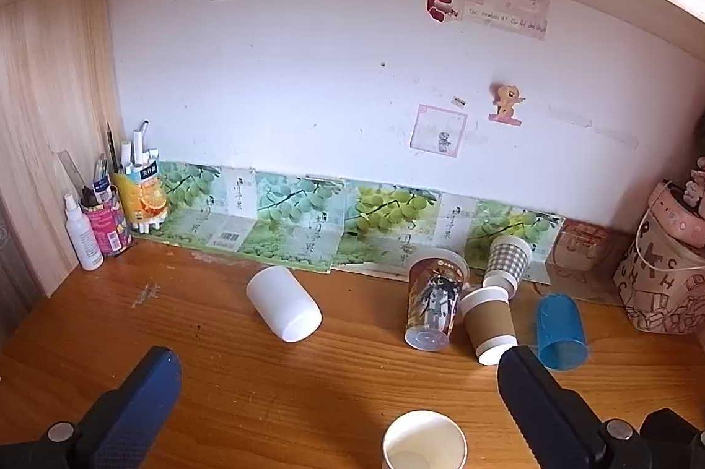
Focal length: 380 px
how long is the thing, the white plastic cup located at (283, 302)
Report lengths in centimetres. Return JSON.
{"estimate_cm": 10}
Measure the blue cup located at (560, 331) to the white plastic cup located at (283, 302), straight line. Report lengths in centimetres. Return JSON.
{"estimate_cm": 35}
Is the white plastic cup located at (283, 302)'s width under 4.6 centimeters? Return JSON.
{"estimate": false}
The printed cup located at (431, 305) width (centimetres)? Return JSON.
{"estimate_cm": 6}
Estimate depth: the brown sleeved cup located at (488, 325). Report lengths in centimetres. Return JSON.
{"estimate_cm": 42}
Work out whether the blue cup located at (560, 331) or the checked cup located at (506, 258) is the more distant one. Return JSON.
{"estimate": "checked cup"}
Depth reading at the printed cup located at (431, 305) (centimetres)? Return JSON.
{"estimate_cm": 44}
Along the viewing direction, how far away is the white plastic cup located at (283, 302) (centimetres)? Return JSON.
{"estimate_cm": 44}
